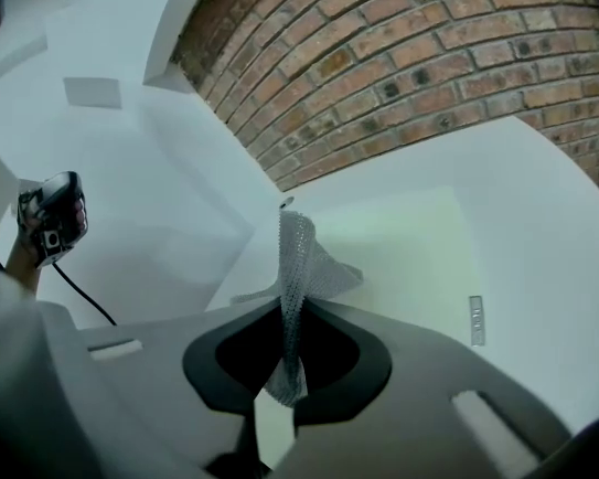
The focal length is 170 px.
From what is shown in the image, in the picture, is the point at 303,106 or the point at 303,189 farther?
the point at 303,189

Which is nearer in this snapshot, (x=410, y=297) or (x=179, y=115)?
(x=410, y=297)

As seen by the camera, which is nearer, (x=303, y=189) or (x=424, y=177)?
(x=424, y=177)

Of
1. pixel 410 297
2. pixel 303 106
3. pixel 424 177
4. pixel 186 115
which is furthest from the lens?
pixel 186 115

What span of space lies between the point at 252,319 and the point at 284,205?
52.8 centimetres

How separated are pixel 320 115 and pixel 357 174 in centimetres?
19.8

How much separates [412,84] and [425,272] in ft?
1.30

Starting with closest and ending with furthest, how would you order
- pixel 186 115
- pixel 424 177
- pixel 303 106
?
1. pixel 424 177
2. pixel 303 106
3. pixel 186 115

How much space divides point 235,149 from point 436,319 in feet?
2.31

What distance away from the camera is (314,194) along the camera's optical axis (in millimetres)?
496

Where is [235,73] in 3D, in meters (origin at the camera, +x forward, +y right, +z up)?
(0.332, -0.193, 0.493)

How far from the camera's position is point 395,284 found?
0.670 ft

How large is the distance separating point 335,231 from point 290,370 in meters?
0.28

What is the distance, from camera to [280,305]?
0.325ft

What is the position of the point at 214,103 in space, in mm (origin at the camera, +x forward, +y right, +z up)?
(434, -307, 481)

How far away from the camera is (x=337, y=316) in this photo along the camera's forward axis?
80 millimetres

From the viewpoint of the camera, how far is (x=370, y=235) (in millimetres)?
279

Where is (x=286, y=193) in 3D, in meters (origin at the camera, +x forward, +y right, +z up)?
(0.648, -0.054, 0.185)

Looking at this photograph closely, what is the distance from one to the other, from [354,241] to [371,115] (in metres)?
0.33

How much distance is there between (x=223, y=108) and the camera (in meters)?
0.45

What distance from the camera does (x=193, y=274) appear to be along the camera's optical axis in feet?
1.52

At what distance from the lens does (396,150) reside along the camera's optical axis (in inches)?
14.76

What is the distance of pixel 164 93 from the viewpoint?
1.112 feet
